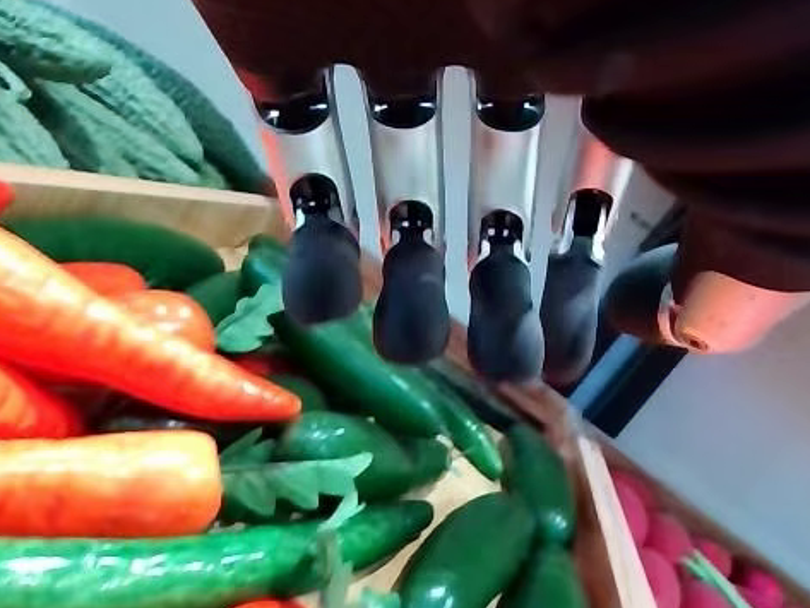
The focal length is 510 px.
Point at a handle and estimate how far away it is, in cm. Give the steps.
Pixel: (569, 298)
Edges: (564, 385), (573, 243)
Size in pixels = sqrt((573 - 564)^2 + (385 - 243)^2) = 142 px
Real size ≈ 3.8 cm
Depth = focal length * real size / size in pixels = 510 * 3.8 / 142 = 13.6 cm
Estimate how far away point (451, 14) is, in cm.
6.7
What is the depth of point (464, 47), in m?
0.076
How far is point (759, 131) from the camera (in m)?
0.056
